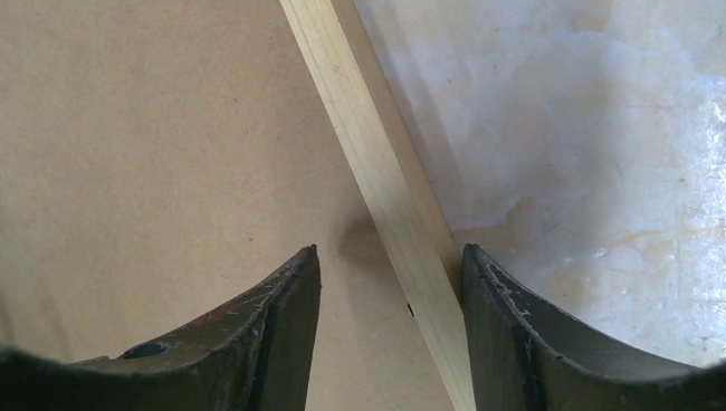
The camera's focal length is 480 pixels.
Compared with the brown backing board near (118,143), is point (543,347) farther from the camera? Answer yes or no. No.
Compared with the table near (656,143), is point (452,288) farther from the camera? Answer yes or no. Yes.
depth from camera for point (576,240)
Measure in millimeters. Roughly 135 mm.
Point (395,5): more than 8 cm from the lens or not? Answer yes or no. Yes.
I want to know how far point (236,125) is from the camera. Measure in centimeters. Roughly 18.1 cm.
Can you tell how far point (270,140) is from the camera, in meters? Roughly 0.176 m.
